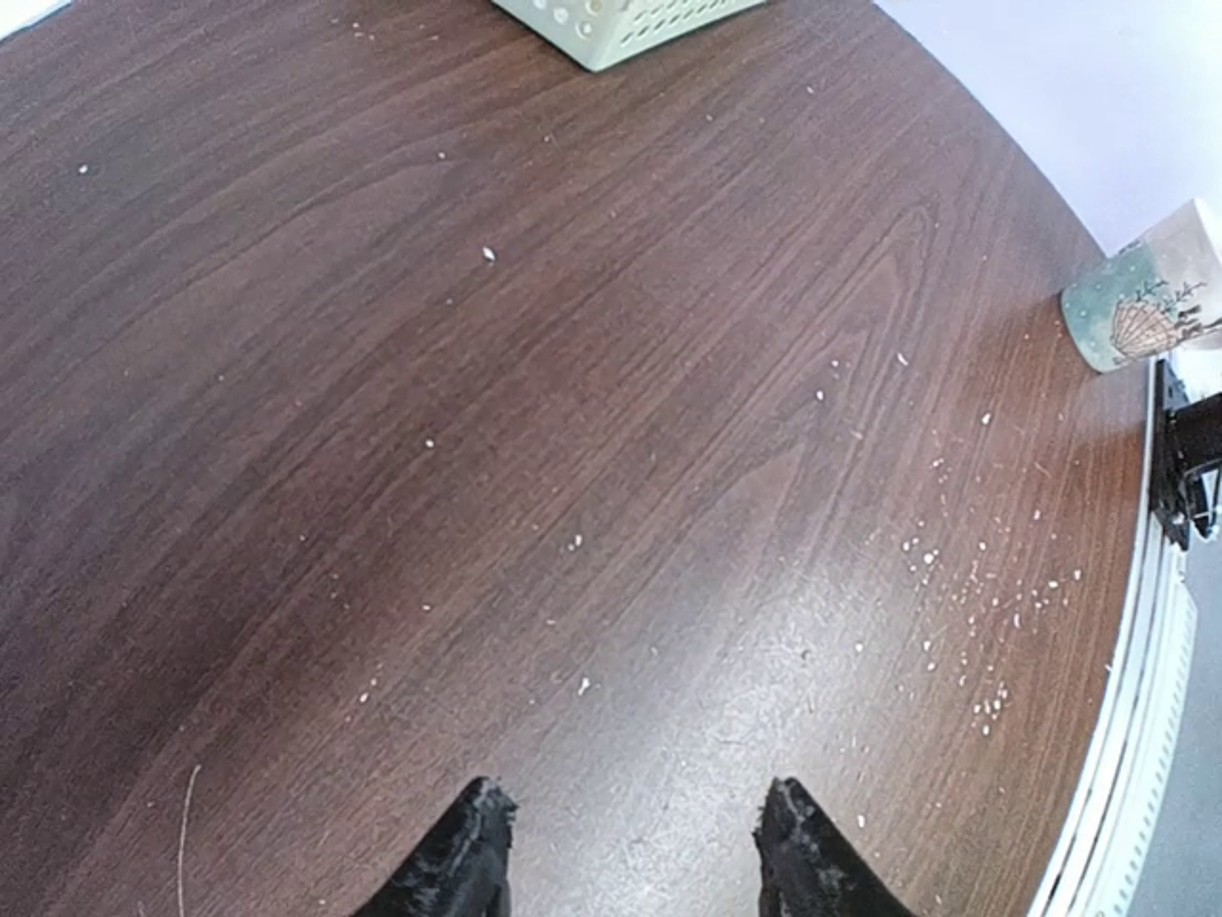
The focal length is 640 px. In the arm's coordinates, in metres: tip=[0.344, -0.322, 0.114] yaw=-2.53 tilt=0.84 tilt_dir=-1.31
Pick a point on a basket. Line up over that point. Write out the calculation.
Basket: pixel (600, 33)
Spot straight below the gripper: (514, 755)
Gap right in the picture ~ 0.006 m
Gap up in the picture ~ 0.305 m
Picture right, in the arm's axes = (cos(yaw), sin(yaw)) = (cos(-2.53), sin(-2.53)) = (-0.819, -0.574)
Picture up, in the arm's axes = (-sin(yaw), cos(yaw)) = (0.574, -0.819)
Move = gap right * picture right + gap up * picture up = 0.006 * (-0.819, -0.574) + 0.305 * (0.574, -0.819) = (0.170, -0.253) m
Goal = tip + move = (0.344, -0.322) + (0.170, -0.253) = (0.514, -0.575) m
Distance to move = sqrt(0.170**2 + (-0.253)**2) = 0.305 m
Lined up before moving (within 0.02 m)? 0.305 >= 0.02, so no
